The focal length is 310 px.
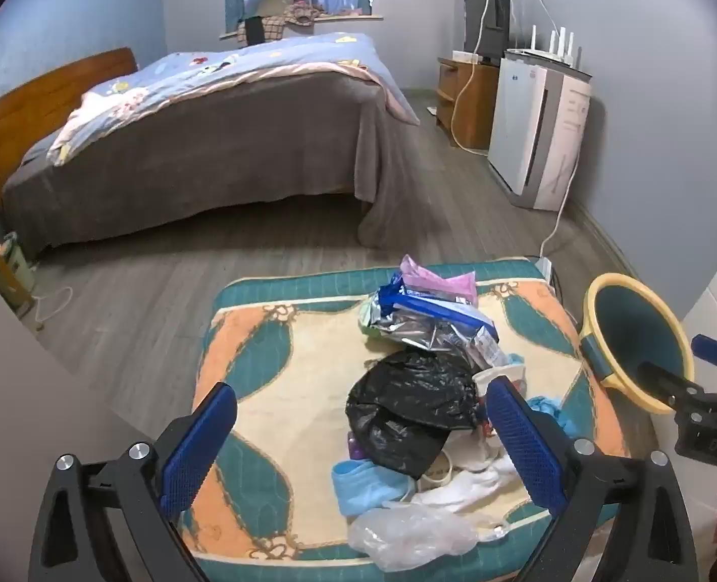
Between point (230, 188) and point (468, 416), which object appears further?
point (230, 188)

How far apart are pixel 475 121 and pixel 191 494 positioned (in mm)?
1799

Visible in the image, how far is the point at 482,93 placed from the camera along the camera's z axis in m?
1.28

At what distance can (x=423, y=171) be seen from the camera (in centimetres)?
127.9

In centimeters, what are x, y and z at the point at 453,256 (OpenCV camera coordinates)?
(27.2, -10.1, 86.3)

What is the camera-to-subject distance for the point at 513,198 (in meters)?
1.08

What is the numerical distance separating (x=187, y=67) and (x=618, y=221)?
242.7 centimetres

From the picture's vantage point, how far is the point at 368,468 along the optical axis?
243mm

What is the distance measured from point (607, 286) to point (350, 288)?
431 millimetres

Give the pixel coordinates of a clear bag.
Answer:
(408, 534)

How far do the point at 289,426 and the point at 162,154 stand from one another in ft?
2.92

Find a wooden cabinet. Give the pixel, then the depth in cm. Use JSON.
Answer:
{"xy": [469, 100], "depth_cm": 132.9}

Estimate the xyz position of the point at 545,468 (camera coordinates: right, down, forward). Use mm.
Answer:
(49, 47, 61)

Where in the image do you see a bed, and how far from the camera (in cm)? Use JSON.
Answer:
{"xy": [201, 130], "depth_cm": 71.6}

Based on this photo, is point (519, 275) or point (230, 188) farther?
point (230, 188)

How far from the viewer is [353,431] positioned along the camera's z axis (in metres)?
0.26

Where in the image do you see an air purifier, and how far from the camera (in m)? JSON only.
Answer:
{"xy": [540, 130], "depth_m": 0.845}

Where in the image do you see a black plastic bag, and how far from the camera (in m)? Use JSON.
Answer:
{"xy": [411, 403], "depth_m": 0.272}

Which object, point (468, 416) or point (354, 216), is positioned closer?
point (468, 416)

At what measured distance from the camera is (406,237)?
0.93m

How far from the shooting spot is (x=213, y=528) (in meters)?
0.22

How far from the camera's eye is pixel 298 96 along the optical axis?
26.29 inches
